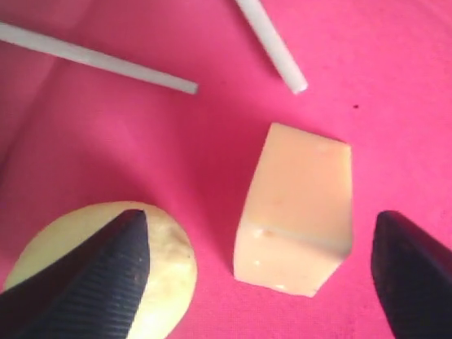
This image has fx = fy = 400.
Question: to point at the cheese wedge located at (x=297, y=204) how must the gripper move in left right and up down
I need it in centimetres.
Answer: 1.0 to the right, then 0.8 up

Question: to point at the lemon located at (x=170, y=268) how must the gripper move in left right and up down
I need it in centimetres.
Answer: 3.2 to the left, then 2.1 down

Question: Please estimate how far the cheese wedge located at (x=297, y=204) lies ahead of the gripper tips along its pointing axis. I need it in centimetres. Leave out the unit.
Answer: 0.7

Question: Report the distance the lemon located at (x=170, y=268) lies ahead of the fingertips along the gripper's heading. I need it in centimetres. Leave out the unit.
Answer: 1.3

